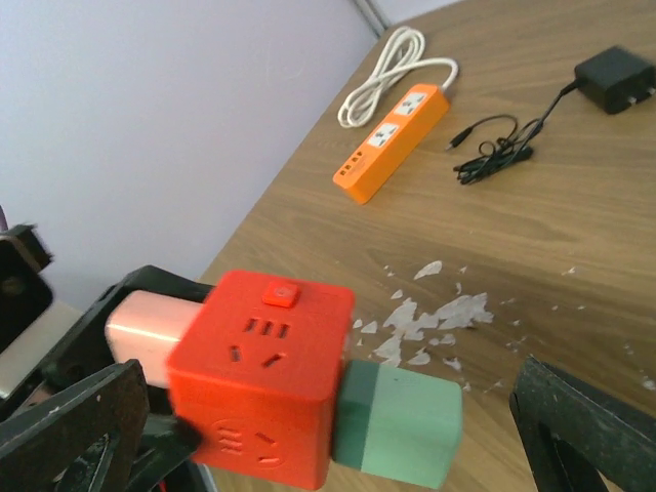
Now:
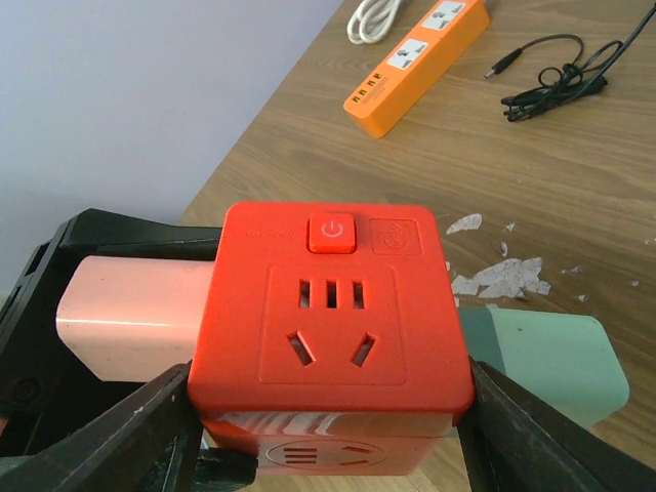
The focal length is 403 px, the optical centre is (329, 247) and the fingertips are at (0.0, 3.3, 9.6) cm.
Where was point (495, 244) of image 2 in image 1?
[452, 284]
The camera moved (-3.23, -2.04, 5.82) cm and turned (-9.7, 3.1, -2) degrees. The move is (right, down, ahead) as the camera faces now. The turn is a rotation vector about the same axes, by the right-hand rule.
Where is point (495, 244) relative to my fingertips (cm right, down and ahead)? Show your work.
In image 1: (452, 284)
Lens distortion: small
With the camera's turn undone = (452, 284) rotated by (9.7, -3.1, 2) degrees = (428, 219)
Shift in x = 428 - 495 = -67 px
Pixels from centre = 428 - 329 = 99 px
Depth = (focal length * move right - pixels from centre * move ahead) / shift = (403 * (-3.23) - 99 * 5.82) / (-67) = (-1301.69 - 576.18) / (-67) = -1877.87 / (-67) = 28.0 cm
Right of the camera = (x - centre x) * depth / focal length = (495 - 329) * 28.0 / 403 = 11.5 cm
Down from the camera = (y - centre y) * depth / focal length = (244 - 247) * 28.0 / 403 = -0.2 cm
From the fingertips = (right, down, depth) - fingertips = (11.5, -0.2, 28.0) - (0.0, 3.3, 9.6) = (11.5, -3.5, 18.4) cm
Between the fingers? no
